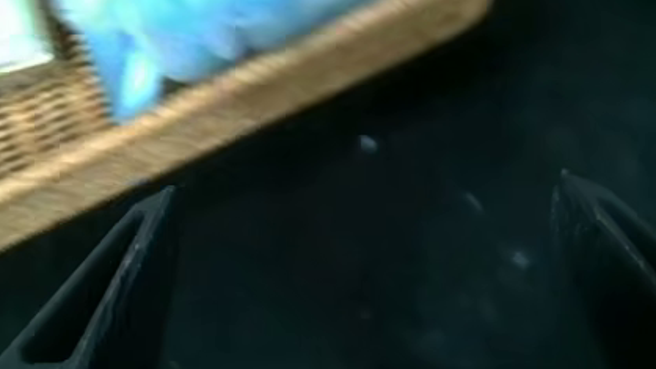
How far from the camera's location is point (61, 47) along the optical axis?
0.793ft

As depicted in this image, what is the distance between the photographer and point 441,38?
0.24 meters

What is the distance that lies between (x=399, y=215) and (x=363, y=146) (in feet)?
0.12

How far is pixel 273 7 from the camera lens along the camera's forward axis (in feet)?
0.55

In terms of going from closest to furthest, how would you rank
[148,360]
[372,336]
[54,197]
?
1. [148,360]
2. [54,197]
3. [372,336]

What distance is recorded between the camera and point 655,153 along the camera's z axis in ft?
0.79

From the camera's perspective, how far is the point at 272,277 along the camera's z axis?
9.27 inches

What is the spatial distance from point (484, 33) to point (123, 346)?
22.1 cm

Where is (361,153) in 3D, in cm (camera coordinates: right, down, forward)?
(1.6, -1.5, 24.1)

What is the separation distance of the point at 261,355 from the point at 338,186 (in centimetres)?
8.7

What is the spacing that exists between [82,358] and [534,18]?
24.5 cm

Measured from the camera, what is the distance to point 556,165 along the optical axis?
241 millimetres

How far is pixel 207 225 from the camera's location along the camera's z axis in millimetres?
238

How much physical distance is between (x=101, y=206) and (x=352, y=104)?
128mm

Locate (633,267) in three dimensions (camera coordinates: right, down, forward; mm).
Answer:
(54, 15, 89)

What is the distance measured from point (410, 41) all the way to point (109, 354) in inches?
7.27

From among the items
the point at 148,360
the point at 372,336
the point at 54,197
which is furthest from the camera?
the point at 372,336

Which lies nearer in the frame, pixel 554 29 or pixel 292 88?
pixel 292 88

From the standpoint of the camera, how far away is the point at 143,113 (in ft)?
0.58

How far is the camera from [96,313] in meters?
0.08

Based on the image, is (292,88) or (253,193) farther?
(253,193)

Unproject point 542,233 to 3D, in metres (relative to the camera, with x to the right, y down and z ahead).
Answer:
(0.101, 0.023, 0.237)
